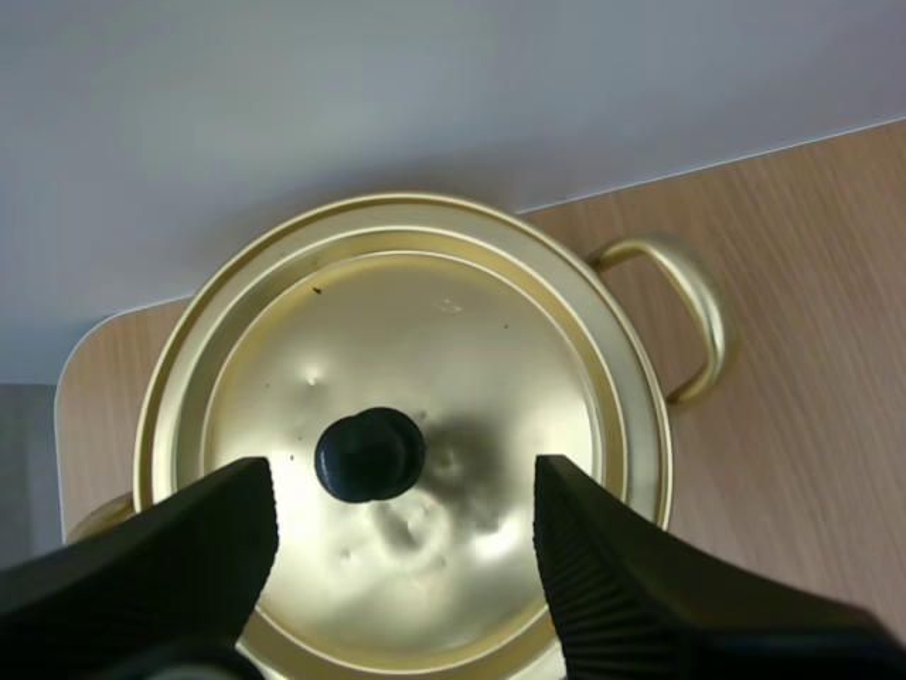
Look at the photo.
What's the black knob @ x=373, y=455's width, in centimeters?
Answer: 3.3 centimeters wide.
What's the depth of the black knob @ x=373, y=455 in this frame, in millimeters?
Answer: 147 millimeters or so.
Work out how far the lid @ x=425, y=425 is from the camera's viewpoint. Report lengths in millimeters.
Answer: It's 171 millimeters away.
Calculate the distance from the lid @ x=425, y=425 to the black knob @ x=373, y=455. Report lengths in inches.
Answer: About 1.1 inches, straight-line.
